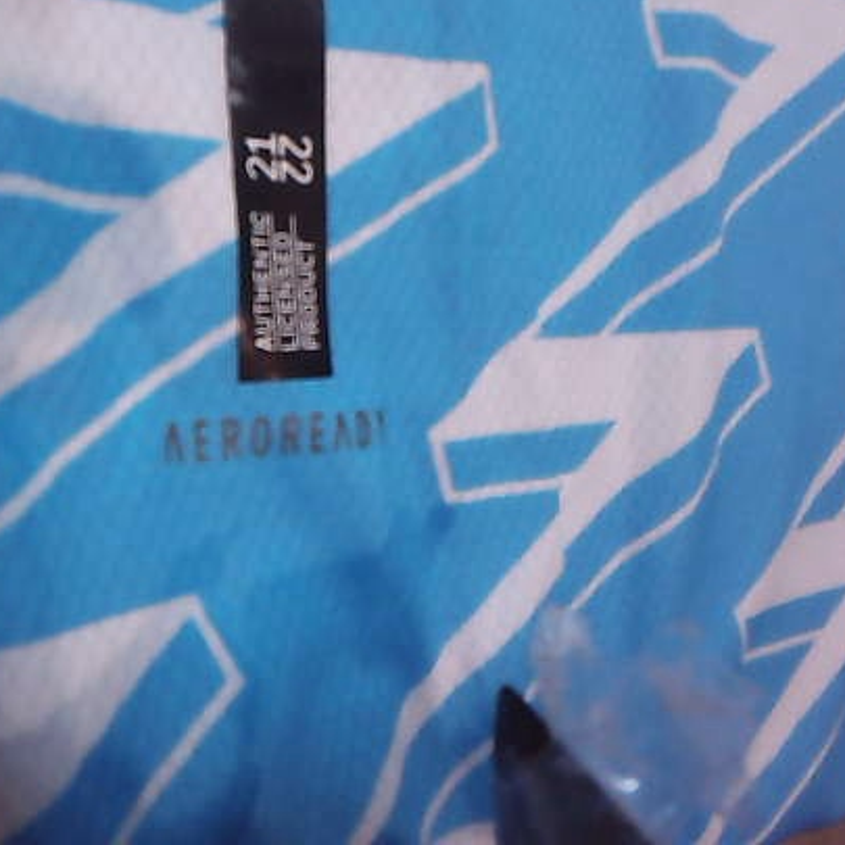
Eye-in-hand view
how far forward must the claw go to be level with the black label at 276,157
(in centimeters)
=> 6 cm
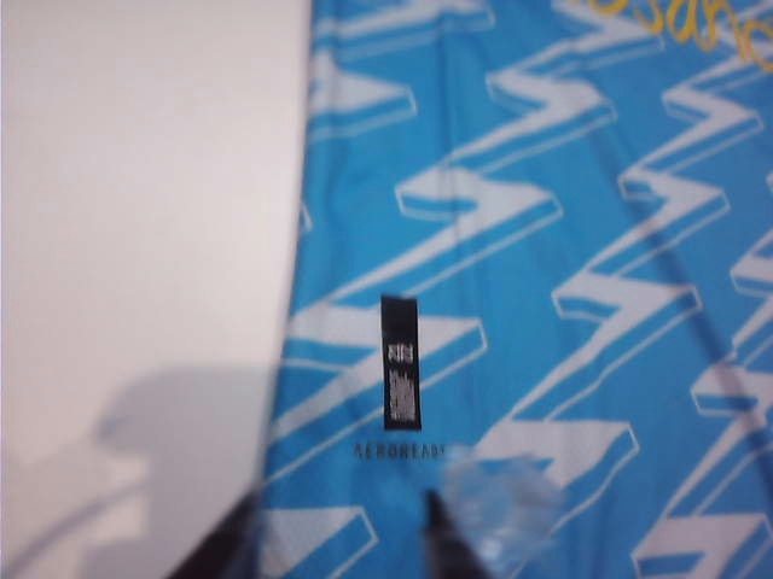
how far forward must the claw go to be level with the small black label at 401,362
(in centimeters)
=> 11 cm
